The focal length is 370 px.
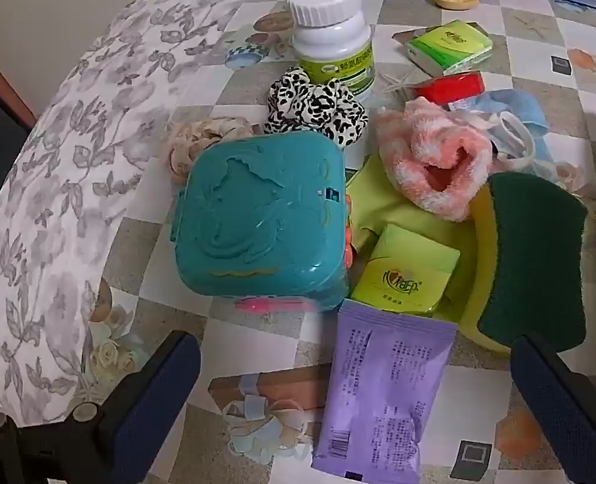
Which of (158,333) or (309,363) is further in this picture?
(158,333)

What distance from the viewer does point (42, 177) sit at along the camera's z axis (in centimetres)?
36.9

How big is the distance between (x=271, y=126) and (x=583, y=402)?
0.260 meters

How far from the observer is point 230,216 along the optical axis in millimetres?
161

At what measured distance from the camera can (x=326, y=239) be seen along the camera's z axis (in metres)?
0.151

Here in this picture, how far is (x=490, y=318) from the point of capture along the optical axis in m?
0.151

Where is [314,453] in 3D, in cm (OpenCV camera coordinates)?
(0.5, 12.4, 18.9)

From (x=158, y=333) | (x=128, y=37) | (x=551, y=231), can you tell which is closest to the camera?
(x=551, y=231)

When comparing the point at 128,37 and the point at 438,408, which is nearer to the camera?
the point at 438,408

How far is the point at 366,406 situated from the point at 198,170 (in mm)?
148

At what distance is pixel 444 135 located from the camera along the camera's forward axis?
16.9cm

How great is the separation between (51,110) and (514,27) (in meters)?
0.616

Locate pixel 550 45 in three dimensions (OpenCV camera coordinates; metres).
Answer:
(0.241, -0.195, 0.256)

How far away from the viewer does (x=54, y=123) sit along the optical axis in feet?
1.353

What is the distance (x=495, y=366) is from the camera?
0.181 meters

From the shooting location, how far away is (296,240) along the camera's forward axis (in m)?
0.152

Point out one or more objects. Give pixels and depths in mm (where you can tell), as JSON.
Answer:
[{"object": "pink fuzzy sock", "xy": [432, 163], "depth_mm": 175}, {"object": "purple sachet", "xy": [382, 403], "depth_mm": 175}, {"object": "leopard scrunchie", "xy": [317, 107], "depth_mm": 231}, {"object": "green-and-yellow sponge", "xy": [534, 255], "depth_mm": 157}, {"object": "beige scrunchie", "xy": [201, 139]}, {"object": "white pill bottle", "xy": [332, 29], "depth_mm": 211}]
